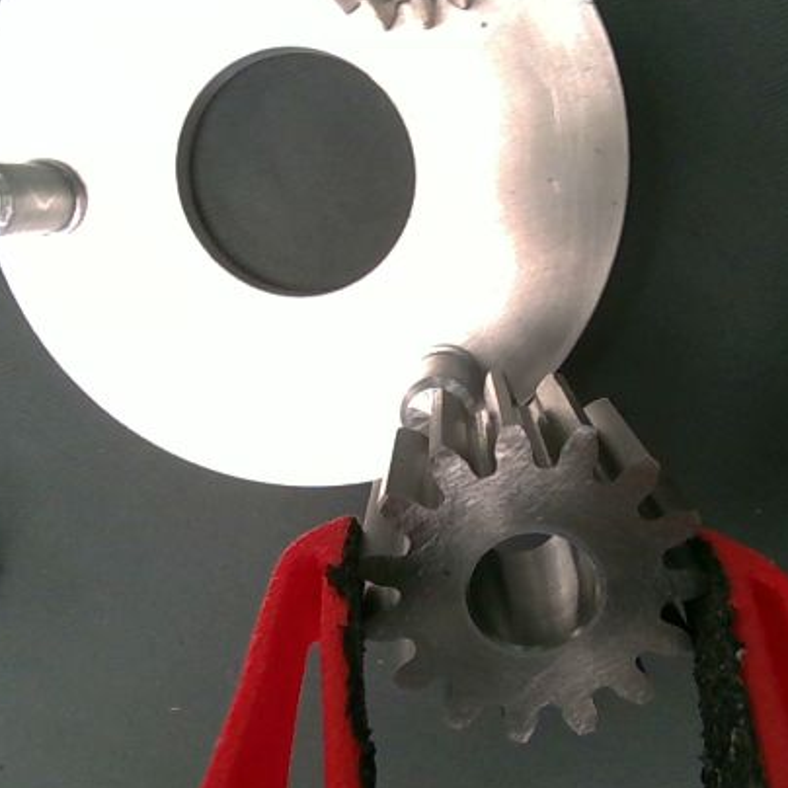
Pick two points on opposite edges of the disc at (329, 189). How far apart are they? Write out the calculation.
True size ≈ 11.2 cm
Opposite edges: (88, 189), (625, 189)
Size in the image = 625 - 88 = 537 px
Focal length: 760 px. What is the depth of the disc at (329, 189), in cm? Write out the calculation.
Depth = focal length · true size / size in the image = 760 · 11.2 / 537 = 15.9 cm
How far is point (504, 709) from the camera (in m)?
0.089
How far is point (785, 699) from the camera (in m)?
0.072
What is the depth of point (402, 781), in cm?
19.2
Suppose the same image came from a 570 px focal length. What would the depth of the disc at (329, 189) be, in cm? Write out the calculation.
Depth = focal length · true size / size in the image = 570 · 11.2 / 537 = 11.9 cm
